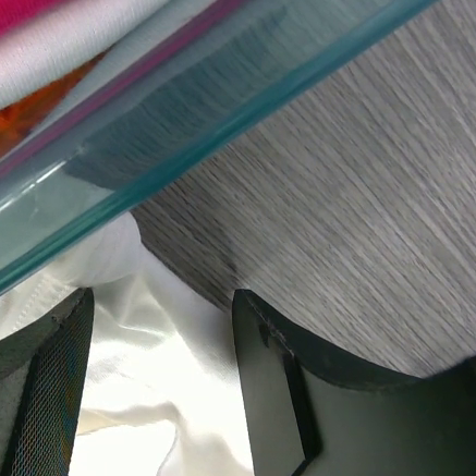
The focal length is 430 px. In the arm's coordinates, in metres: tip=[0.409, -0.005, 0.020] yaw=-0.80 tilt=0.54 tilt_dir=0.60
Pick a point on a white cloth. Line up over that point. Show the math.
White cloth: pixel (160, 440)
Spot straight below the gripper: (164, 292)
Offset right in the image ≈ -0.002 m
Offset up in the image ≈ -0.071 m
Image right, in the arm's axes = (cos(yaw), sin(yaw)) = (cos(-0.80), sin(-0.80)) = (0.697, -0.717)
Image up, in the arm's axes = (-sin(yaw), cos(yaw)) = (0.717, 0.697)
Move = offset right × image right + offset up × image up = -0.002 × (0.697, -0.717) + (-0.071) × (0.717, 0.697) = (-0.052, -0.048) m
Target = tip + move = (0.409, -0.005) + (-0.052, -0.048) = (0.357, -0.053) m
Length of the move = √((-0.052)² + (-0.048)²) = 0.071 m
Lined up before moving (within 0.02 m)? 0.071 ≥ 0.02, so no
